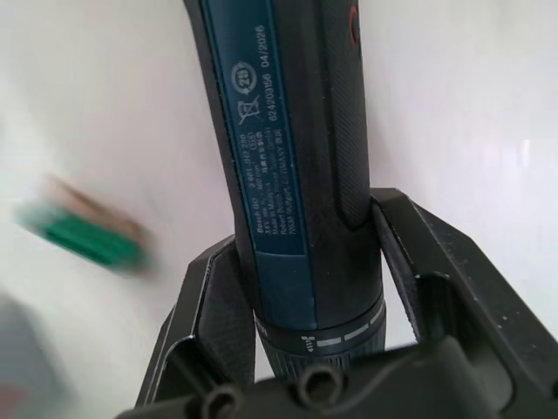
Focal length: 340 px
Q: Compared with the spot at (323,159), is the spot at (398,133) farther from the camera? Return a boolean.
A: True
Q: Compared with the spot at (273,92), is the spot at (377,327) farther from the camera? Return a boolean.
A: True
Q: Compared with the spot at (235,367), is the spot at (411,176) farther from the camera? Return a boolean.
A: True
